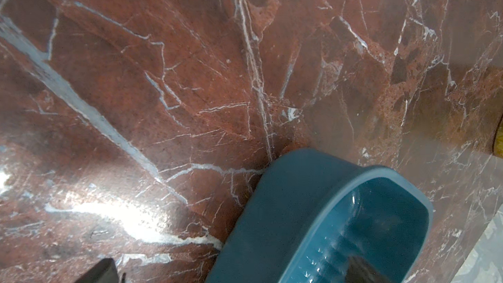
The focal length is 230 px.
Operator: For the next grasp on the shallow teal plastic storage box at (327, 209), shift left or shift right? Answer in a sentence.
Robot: Compared with the jaws, the shallow teal plastic storage box at (327, 209) is off to the right.
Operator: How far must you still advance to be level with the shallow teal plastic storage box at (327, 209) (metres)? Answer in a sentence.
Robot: To be level with the shallow teal plastic storage box at (327, 209), the gripper must still advance 0.04 m.
